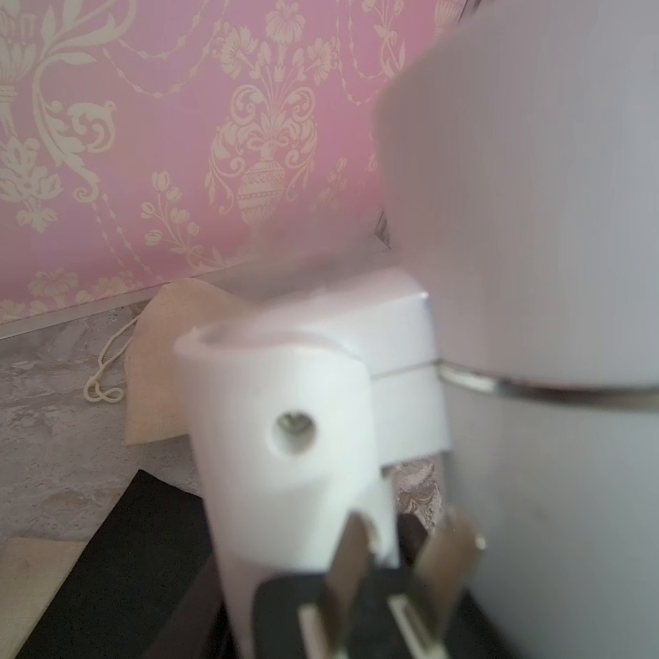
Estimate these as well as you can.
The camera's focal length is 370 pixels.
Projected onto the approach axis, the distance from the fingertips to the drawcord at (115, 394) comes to 0.26 m.
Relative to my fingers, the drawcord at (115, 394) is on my left.
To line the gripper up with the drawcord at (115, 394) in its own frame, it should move 0.23 m left and 0.16 m down.
